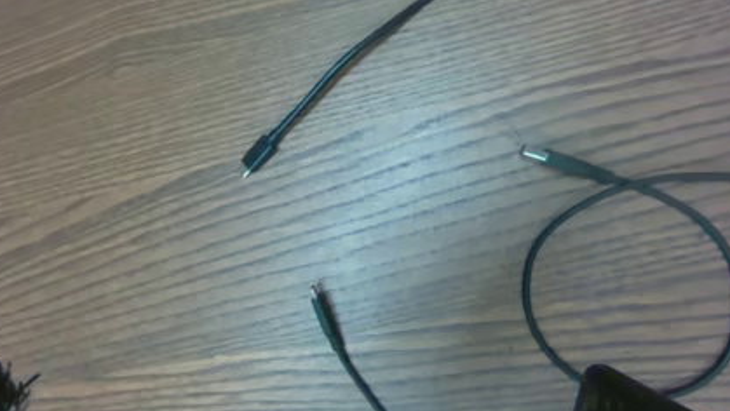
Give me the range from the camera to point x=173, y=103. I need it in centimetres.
36.2 centimetres, roughly.
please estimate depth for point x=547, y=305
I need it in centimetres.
Roughly 32.9 centimetres.
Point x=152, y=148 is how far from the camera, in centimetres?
Close to 36.3 centimetres.
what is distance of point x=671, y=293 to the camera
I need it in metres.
It's 0.321 metres away.
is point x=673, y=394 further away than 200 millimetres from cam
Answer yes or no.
yes
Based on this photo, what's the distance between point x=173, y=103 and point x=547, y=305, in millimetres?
It comes to 260 millimetres.
